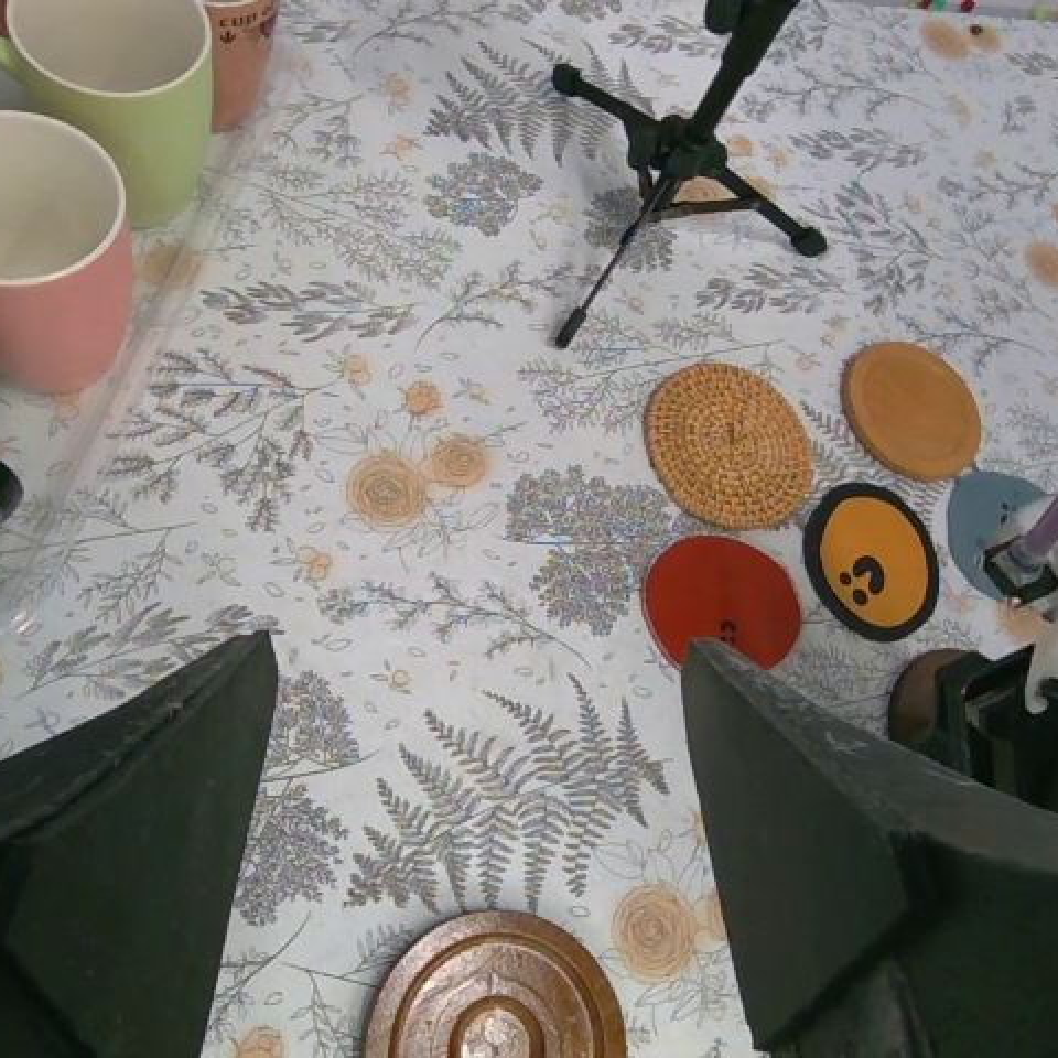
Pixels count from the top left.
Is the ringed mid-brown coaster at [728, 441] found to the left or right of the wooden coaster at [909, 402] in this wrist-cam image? Left
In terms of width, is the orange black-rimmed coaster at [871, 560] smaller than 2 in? No
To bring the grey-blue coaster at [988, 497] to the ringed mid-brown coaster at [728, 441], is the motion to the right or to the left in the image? Left
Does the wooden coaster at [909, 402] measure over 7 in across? No
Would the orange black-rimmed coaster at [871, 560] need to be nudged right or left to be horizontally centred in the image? Left
